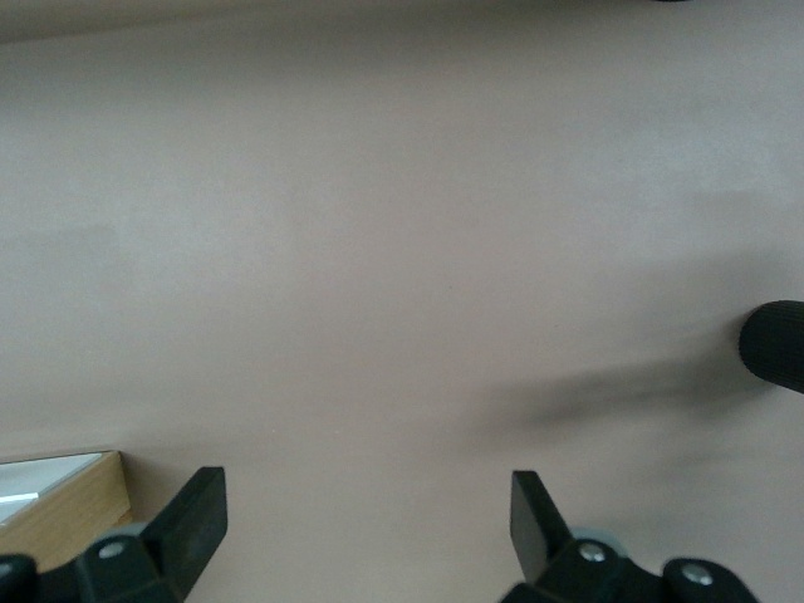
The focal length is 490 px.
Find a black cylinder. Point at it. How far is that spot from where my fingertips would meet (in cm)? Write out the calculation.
Where the fingertips would meet: at (373, 480), depth ≈ 16.4 cm
Black cylinder: at (771, 336), depth ≈ 51.3 cm
Ahead = object depth − fingertip depth = 51.3 − 16.4 = 34.9 cm
Right of the fingertips ≈ 40.1 cm
Down from the fingertips ≈ -2.5 cm
Distance = √(ahead² + right² + down²) = √(34.9² + 40.1² + (-2.5)²) = 53.2 cm
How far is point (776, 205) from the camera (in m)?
0.540
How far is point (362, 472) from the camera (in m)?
0.582
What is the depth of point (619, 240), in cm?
54.7
